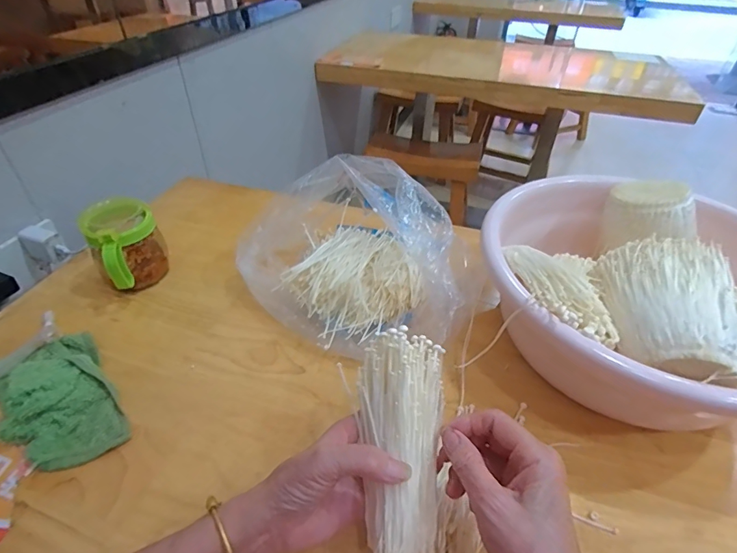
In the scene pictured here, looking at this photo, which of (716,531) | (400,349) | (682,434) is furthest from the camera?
(682,434)

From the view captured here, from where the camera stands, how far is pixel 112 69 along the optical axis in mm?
717

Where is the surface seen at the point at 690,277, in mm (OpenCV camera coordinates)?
(267, 1, 347)

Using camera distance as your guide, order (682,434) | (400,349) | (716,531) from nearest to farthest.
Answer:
1. (400,349)
2. (716,531)
3. (682,434)

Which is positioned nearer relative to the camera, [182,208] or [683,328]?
[683,328]

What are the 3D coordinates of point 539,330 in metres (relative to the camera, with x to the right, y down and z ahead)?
(0.147, 0.047, 0.362)

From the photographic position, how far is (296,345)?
19.17 inches

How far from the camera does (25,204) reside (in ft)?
2.051

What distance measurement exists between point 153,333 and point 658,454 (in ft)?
1.800

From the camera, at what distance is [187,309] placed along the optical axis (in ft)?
1.755

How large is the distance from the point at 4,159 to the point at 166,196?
22.2 centimetres

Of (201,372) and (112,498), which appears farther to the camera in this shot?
(201,372)

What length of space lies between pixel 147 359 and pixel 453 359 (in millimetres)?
332

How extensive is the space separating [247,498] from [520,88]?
1509 mm

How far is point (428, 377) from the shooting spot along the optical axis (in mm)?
321

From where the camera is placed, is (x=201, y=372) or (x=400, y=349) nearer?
(x=400, y=349)

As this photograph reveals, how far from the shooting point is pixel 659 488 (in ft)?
1.251

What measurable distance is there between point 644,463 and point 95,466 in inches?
19.82

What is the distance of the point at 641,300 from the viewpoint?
0.355 m

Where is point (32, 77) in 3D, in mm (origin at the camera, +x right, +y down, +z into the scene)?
(-479, -283, 589)

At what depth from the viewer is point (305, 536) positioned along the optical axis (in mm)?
297

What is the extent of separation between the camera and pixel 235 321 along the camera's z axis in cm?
52.0

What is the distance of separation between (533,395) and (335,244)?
0.951 ft
